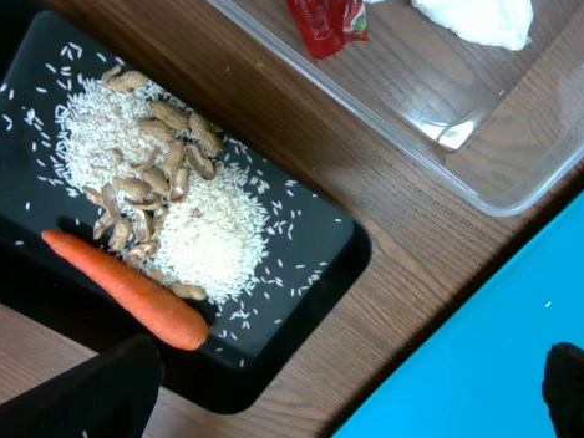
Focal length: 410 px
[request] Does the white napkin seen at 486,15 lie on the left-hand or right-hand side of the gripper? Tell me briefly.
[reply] Looks like right.
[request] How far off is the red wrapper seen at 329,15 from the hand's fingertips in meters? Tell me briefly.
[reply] Roughly 0.194 m.
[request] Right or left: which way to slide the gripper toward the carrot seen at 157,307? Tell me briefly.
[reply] I'd say left.
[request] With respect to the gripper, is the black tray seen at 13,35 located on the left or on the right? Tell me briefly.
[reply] Confirmed: left.
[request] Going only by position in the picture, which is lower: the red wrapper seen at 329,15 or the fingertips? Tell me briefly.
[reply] The fingertips are lower in the picture.
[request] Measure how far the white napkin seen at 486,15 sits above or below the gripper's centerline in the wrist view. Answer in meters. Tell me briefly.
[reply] Jog 0.073 m up.
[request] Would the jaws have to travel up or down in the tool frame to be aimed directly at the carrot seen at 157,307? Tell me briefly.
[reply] It's down in the gripper's frame.
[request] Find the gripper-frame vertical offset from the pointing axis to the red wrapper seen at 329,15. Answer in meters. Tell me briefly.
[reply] Move the gripper 0.073 m up.
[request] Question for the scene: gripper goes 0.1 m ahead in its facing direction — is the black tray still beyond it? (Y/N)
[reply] Y
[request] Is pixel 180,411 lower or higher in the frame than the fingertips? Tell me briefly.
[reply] Pixel 180,411 is lower in the frame.
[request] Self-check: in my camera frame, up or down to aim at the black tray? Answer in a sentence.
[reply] It has to go up to point at the black tray.
